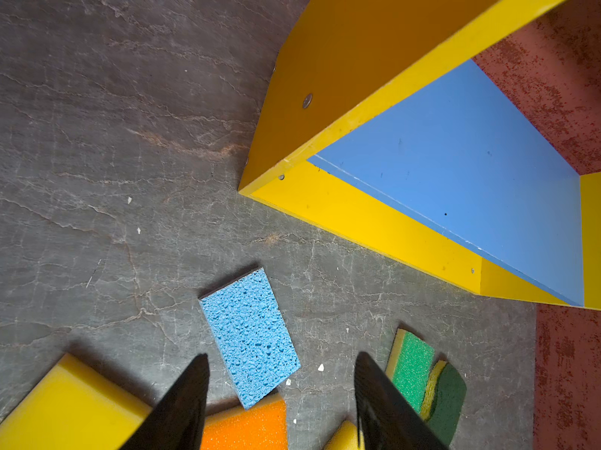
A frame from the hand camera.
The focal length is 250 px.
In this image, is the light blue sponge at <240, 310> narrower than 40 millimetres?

No.

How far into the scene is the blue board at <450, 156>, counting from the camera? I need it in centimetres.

~25.3 centimetres.

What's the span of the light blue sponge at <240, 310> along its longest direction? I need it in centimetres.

~12.1 centimetres.

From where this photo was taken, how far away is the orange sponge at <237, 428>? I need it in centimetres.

~25.7 centimetres.

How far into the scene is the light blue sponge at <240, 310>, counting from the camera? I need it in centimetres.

~27.7 centimetres.

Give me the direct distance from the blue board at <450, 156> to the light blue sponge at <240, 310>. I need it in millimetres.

~262 millimetres.

